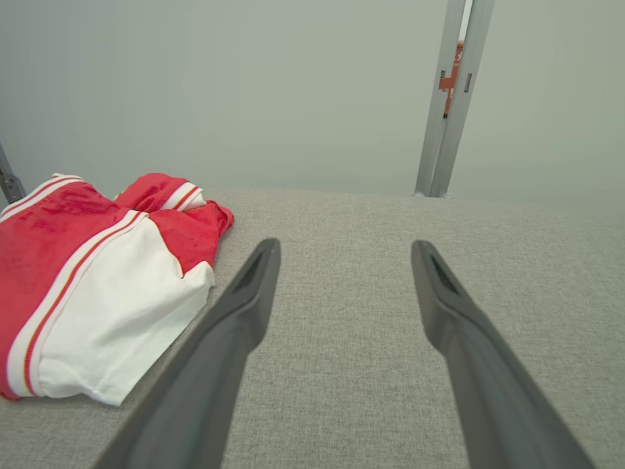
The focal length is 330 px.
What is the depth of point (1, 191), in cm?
59.3
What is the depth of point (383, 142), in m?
0.716
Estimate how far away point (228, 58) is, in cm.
63.5
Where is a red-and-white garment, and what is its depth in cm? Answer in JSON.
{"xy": [72, 297], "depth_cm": 20.8}
